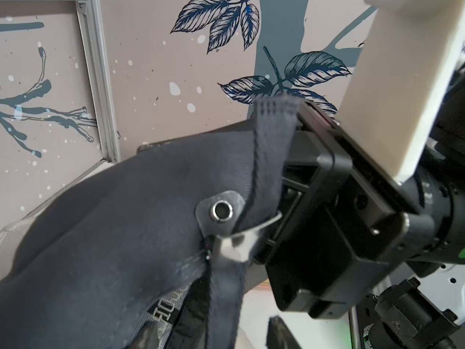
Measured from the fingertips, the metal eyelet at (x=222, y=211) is 5cm away.
